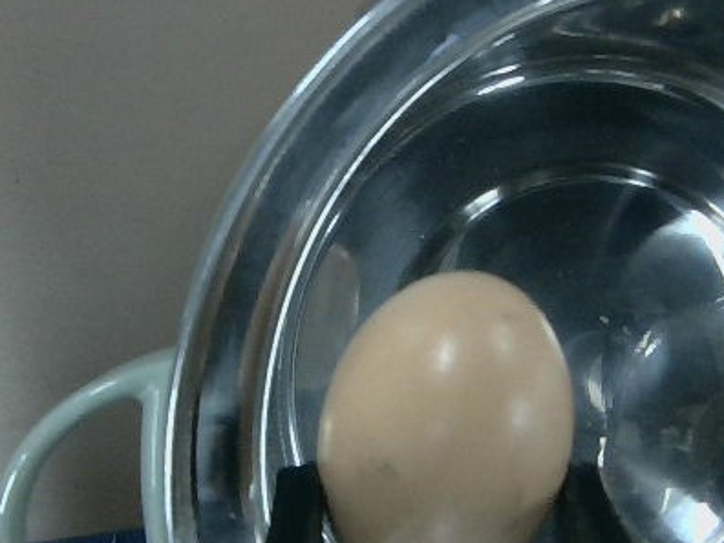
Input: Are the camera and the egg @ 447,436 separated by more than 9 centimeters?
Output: Yep.
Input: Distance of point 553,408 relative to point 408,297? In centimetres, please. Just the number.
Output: 3.3
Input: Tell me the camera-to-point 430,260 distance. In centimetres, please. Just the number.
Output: 26.3
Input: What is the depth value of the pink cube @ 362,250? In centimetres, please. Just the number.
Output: Pink cube not visible.
